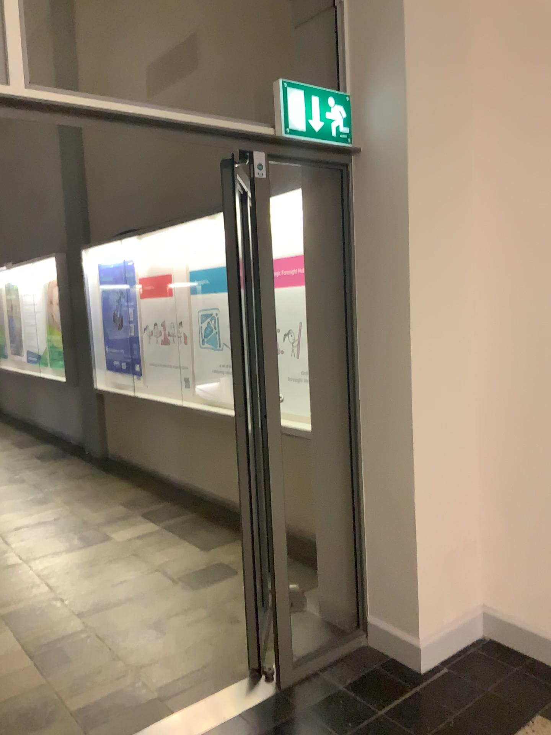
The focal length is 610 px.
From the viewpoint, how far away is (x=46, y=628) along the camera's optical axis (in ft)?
9.91

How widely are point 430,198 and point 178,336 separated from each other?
9.22ft

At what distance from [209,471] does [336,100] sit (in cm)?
320

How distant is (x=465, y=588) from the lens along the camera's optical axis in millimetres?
2736

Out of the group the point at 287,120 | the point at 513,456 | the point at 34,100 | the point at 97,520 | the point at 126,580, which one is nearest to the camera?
the point at 34,100

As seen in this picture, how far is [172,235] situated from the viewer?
4691 mm

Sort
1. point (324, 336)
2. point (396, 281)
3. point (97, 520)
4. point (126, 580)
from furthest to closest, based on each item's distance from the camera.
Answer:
point (97, 520) > point (126, 580) > point (324, 336) > point (396, 281)

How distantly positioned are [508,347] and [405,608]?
3.89 ft

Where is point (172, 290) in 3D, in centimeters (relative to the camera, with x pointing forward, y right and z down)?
(486, -81, -55)

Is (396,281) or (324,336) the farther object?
(324,336)

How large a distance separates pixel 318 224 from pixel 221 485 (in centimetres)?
269

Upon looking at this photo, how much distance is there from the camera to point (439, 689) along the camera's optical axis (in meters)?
2.40

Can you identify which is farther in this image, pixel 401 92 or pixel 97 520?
pixel 97 520

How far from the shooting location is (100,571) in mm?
3654

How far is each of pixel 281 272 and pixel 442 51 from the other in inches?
65.0

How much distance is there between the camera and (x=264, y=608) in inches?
101

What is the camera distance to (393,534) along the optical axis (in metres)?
2.60

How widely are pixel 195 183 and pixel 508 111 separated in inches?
104

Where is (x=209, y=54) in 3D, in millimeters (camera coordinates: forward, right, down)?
(4305, -455, -2140)

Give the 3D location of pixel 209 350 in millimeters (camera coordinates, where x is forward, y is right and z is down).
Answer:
(4555, -481, -68)

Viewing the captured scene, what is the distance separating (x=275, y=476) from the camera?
2.43 m

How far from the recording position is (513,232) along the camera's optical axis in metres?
2.50

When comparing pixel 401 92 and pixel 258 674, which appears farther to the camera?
pixel 258 674
